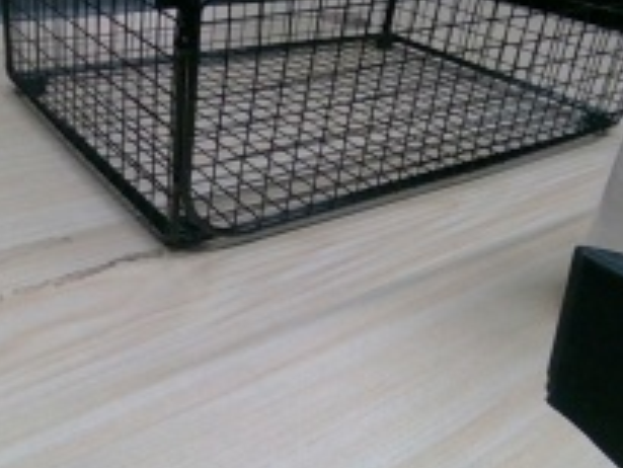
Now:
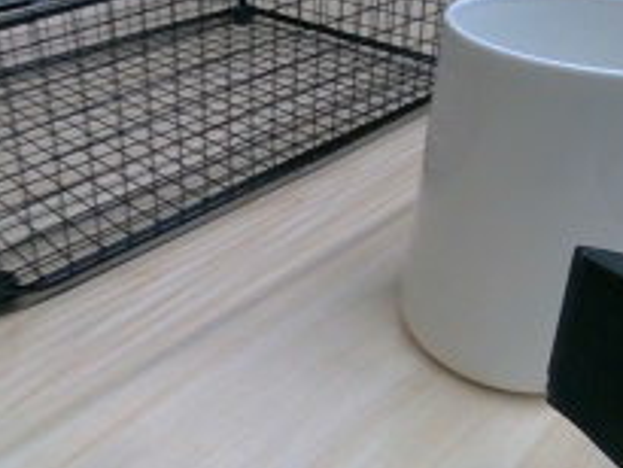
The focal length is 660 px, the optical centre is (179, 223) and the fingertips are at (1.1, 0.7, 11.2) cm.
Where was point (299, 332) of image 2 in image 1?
[465, 308]
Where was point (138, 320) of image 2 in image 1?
[319, 275]
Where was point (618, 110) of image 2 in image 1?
out of view
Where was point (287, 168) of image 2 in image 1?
[444, 173]
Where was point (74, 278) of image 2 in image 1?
[259, 231]
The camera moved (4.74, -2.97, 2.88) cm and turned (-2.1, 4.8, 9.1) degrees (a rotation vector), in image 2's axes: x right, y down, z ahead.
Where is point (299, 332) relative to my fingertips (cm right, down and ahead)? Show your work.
Match in image 1: (465, 308)
Lens distortion: small
Corrected for the turn = (465, 308) rotated by (2.1, -4.8, -9.1) degrees = (408, 241)
Parallax in x = 408 - 299 = 109 px
Pixels from centre = 408 - 179 = 229 px
Depth = (focal length * move right - pixels from centre * move ahead) / parallax = (660 * 4.74 - 229 * 2.88) / 109 = (3128.4 - 659.52) / 109 = 2468.88 / 109 = 22.7 cm
Right of the camera = (x - centre x) * depth / focal length = (299 - 179) * 22.7 / 660 = 4.1 cm
Down from the camera = (y - centre y) * depth / focal length = (332 - 223) * 22.7 / 660 = 3.7 cm
Offset = (right, down, depth) - fingertips = (4.1, 3.7, 22.7) - (1.1, 0.7, 11.2) = (3.0, 3.0, 11.5) cm
Would the fingertips close on that exact spot? no
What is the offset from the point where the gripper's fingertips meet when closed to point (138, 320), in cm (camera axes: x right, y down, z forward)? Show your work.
Match in image 1: (319, 275)
Lens distortion: small
Corrected for the turn = (319, 275) rotated by (2.1, -4.8, -9.1) degrees = (267, 232)
Parallax in x = 267 - 138 = 129 px
Pixels from centre = 267 - 179 = 88 px
Depth = (focal length * move right - pixels from centre * move ahead) / parallax = (660 * 4.74 - 88 * 2.88) / 129 = (3128.4 - 253.44) / 129 = 2874.96 / 129 = 22.3 cm
Right of the camera = (x - centre x) * depth / focal length = (138 - 179) * 22.3 / 660 = -1.4 cm
Down from the camera = (y - centre y) * depth / focal length = (320 - 223) * 22.3 / 660 = 3.3 cm
Offset = (right, down, depth) - fingertips = (-1.4, 3.3, 22.3) - (1.1, 0.7, 11.2) = (-2.5, 2.6, 11.1) cm
Would the fingertips close on that exact spot? no
